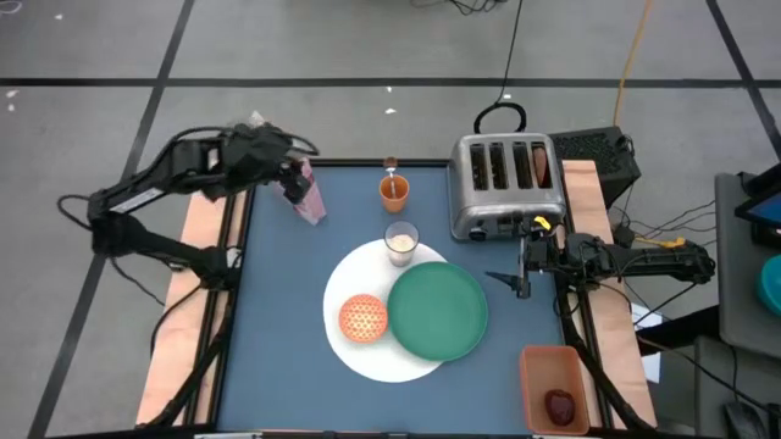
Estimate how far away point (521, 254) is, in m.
0.89
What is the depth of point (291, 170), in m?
0.72
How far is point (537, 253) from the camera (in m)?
0.81
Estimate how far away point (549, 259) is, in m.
0.86
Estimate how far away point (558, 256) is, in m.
0.85
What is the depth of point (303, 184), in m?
0.71
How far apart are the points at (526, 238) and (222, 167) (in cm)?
65.9
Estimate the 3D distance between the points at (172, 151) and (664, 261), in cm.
97.5
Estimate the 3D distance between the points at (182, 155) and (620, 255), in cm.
87.5
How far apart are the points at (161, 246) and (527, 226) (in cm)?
77.9
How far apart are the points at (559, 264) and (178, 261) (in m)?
0.83
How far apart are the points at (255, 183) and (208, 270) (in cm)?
33.9
